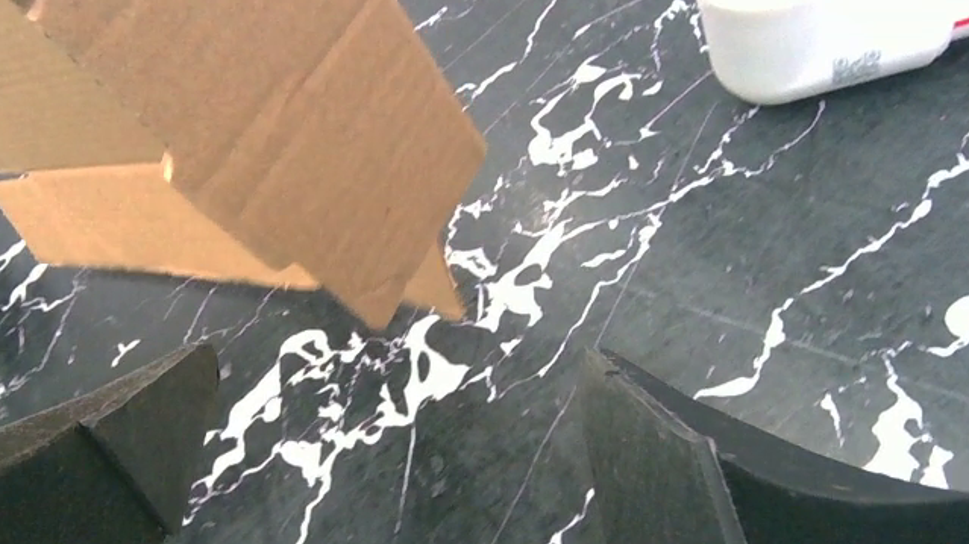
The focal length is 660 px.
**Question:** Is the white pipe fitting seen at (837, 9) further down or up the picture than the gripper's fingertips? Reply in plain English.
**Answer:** In the picture, the white pipe fitting seen at (837, 9) appears further up.

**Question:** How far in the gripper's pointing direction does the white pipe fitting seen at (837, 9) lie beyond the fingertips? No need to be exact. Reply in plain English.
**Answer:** 6 cm in the pointing direction.

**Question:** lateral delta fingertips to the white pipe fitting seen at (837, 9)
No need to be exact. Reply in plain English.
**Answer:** Something like 10 cm to the right.

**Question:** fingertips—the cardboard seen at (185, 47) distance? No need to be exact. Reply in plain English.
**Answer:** About 8 cm.

